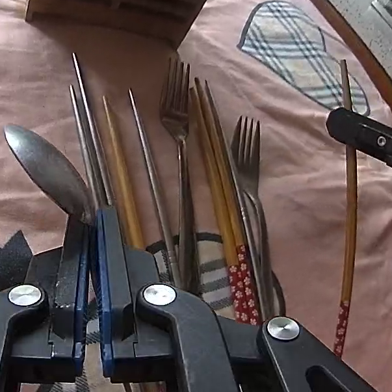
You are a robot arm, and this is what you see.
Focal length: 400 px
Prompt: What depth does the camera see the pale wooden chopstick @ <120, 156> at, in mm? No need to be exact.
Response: around 242 millimetres

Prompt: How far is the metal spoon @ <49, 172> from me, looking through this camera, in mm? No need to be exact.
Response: around 100 millimetres

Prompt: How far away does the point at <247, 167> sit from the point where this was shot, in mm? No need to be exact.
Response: around 301 millimetres

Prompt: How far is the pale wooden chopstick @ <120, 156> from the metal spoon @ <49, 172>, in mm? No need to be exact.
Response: around 144 millimetres

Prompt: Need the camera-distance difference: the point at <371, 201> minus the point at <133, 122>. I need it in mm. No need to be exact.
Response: around 84 millimetres

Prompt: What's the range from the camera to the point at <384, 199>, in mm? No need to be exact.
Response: around 361 millimetres

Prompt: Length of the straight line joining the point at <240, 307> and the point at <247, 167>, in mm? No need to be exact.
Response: around 110 millimetres

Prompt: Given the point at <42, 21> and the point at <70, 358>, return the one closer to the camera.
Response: the point at <70, 358>

